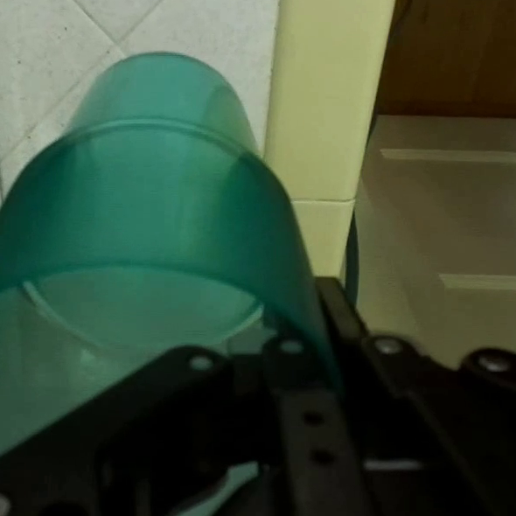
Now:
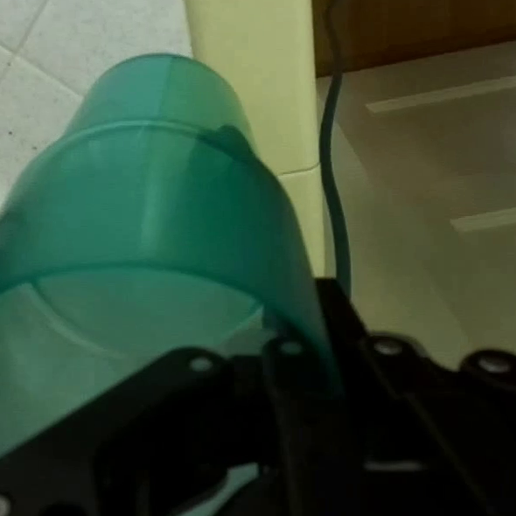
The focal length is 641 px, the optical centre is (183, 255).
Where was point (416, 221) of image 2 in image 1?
[410, 269]
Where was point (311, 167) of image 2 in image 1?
[348, 199]
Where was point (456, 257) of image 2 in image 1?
[440, 309]
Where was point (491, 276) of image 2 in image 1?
[469, 333]
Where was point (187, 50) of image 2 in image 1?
[267, 74]
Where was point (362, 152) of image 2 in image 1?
[371, 194]
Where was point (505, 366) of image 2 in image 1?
on the gripper
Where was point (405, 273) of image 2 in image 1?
[397, 312]
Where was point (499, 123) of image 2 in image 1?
[502, 194]
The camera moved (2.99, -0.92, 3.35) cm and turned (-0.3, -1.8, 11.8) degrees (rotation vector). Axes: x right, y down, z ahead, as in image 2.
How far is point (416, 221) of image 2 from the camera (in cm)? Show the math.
Same point in image 1: (410, 269)
Lens distortion: small
Corrected for the turn = (410, 269) rotated by (0.3, 1.8, -11.8) degrees = (430, 216)
Parallax in x = 430 - 416 = 14 px
Pixels from centre = 430 - 183 = 247 px
Depth = (focal length * move right - pixels from centre * move ahead) / parallax = (641 * 2.99 - 247 * 3.35) / 14 = (1916.59 - 827.45) / 14 = 1089.14 / 14 = 77.8 cm
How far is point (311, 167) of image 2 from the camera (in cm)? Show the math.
Same point in image 1: (348, 199)
Lens distortion: small
Corrected for the turn = (348, 199) rotated by (0.3, 1.8, -11.8) degrees = (354, 160)
Parallax in x = 354 - 311 = 43 px
Pixels from centre = 354 - 183 = 171 px
Depth = (focal length * move right - pixels from centre * move ahead) / parallax = (641 * 2.99 - 171 * 3.35) / 43 = (1916.59 - 572.85) / 43 = 1343.74 / 43 = 31.2 cm
